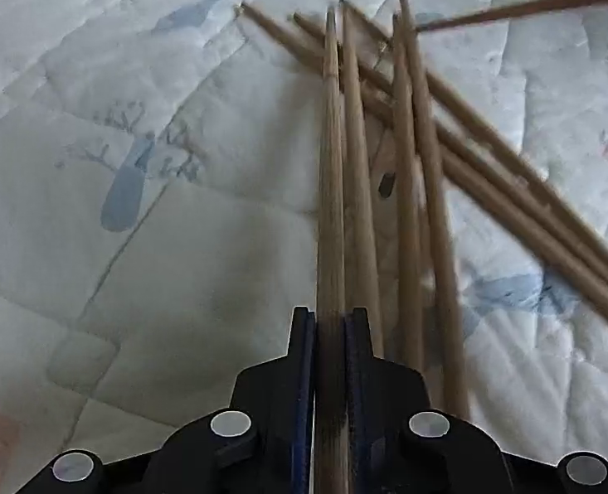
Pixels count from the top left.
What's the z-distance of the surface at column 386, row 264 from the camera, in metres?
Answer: 0.164 metres.
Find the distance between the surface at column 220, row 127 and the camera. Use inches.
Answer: 7.4 inches.
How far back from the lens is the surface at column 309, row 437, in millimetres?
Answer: 89 millimetres.
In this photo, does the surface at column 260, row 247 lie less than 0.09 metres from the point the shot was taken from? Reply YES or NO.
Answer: NO.
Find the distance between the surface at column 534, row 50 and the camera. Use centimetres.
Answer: 27.4 centimetres.
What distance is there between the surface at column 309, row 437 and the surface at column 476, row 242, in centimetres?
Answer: 11.3 centimetres.
